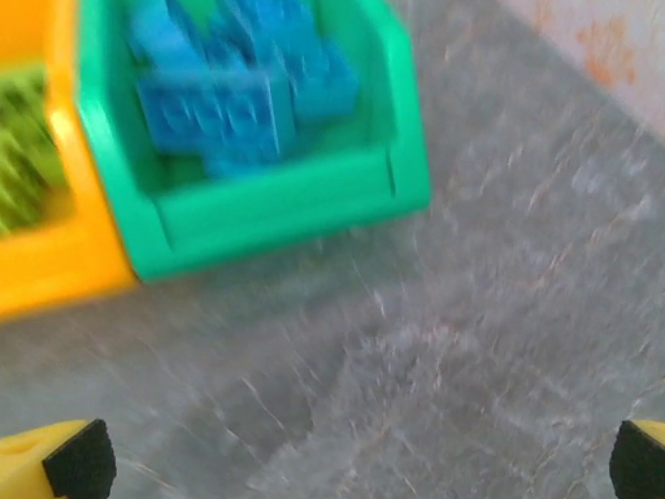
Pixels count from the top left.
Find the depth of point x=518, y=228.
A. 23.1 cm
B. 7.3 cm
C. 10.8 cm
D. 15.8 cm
A

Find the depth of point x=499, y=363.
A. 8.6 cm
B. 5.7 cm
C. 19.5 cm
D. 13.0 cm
C

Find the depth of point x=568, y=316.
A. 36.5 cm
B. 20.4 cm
B

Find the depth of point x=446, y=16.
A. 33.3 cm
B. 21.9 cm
A

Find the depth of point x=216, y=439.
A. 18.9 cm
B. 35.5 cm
A

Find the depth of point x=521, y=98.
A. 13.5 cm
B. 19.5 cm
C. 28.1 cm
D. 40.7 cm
C

